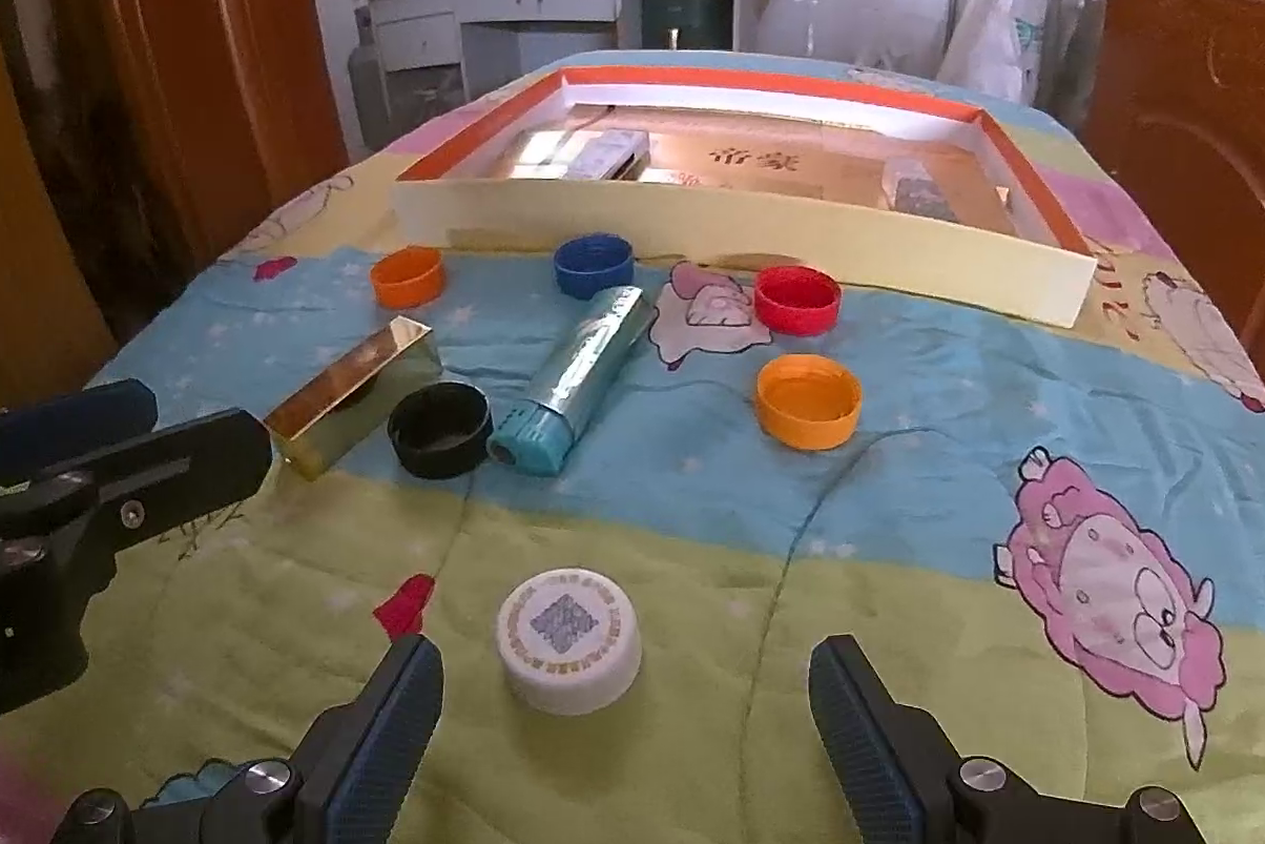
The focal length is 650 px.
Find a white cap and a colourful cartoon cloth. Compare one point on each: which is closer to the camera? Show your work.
White cap: at (569, 643), depth ≈ 12.6 cm
Colourful cartoon cloth: at (1072, 543), depth ≈ 14.7 cm
Compare the depths: 12.6 < 14.7
Closer to the camera: white cap
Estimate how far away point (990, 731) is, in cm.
11.7
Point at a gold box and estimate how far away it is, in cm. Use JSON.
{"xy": [354, 396], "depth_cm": 18.1}
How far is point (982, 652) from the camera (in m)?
0.130
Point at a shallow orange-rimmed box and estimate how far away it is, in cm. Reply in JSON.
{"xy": [1031, 273], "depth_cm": 20.7}
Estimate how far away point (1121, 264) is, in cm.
26.4
